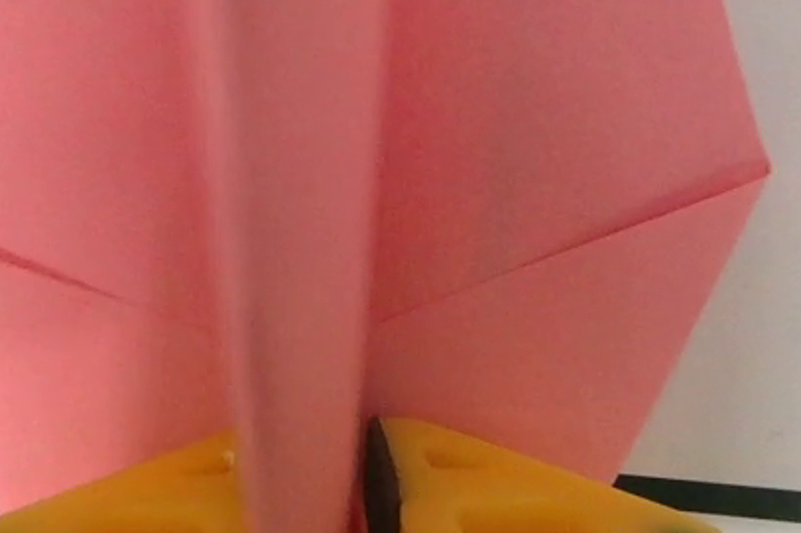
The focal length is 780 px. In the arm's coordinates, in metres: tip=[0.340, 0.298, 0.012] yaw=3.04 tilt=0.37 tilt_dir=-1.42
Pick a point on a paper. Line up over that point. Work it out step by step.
Paper: pixel (302, 101)
Going straight down, the gripper lands at: (329, 460)
Error right in the image ~ -0.002 m
Error up in the image ~ 0.043 m
Image right, in the arm's axes = (cos(yaw), sin(yaw)) = (cos(3.04), sin(3.04)) = (-0.995, 0.101)
Image up, in the arm's axes = (-sin(yaw), cos(yaw)) = (-0.101, -0.995)
Move = error right * image right + error up * image up = -0.002 * (-0.995, 0.101) + 0.043 * (-0.101, -0.995) = (-0.002, -0.043) m
Goal = tip + move = (0.340, 0.298) + (-0.002, -0.043) = (0.338, 0.255) m
Distance to move = sqrt((-0.002)**2 + (-0.043)**2) = 0.043 m
Lined up before moving (within 0.02 m)? 0.043 >= 0.02, so no
